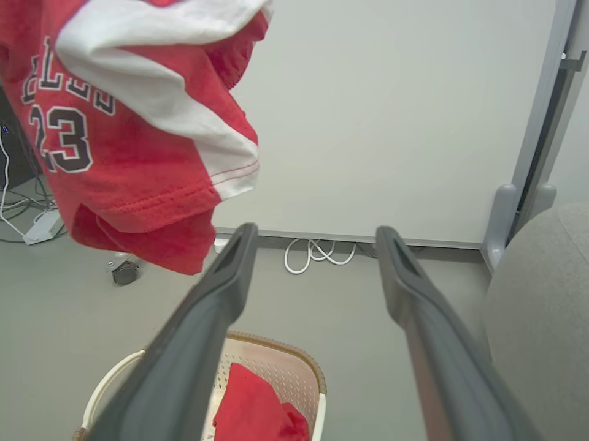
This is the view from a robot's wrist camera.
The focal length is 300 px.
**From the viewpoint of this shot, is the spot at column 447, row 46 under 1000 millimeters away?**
Yes.

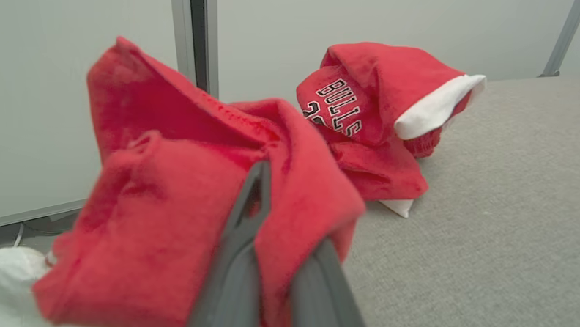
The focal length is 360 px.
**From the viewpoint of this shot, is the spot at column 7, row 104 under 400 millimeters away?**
No.

